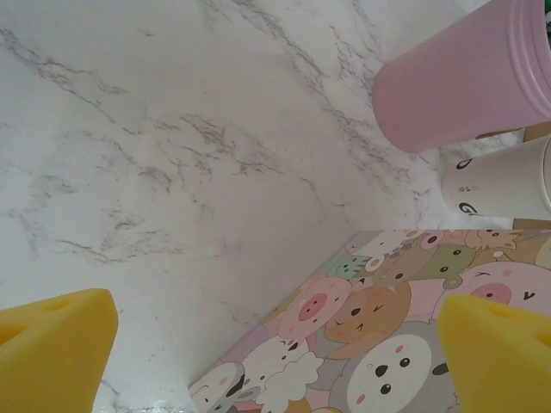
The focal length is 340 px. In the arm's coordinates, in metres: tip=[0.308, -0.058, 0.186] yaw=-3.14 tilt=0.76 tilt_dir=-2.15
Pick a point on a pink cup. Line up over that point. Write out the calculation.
Pink cup: pixel (477, 81)
Spot straight below the gripper: (169, 266)
Gap right in the picture ≈ 0.207 m
Gap up in the picture ≈ 0.146 m
Picture right, in the arm's axes = (cos(yaw), sin(yaw)) = (cos(-3.14), sin(-3.14)) = (-1.000, -0.002)
Picture up, in the arm's axes = (-sin(yaw), cos(yaw)) = (0.002, -1.000)
Move = gap right × picture right + gap up × picture up = 0.207 × (-1.000, -0.002) + 0.146 × (0.002, -1.000) = (-0.207, -0.146) m
Target = tip + move = (0.308, -0.058) + (-0.207, -0.146) = (0.101, -0.204) m
Distance to move = √((-0.207)² + (-0.146)²) = 0.253 m
Lined up before the move (within 0.02 m)? 0.253 ≥ 0.02, so no
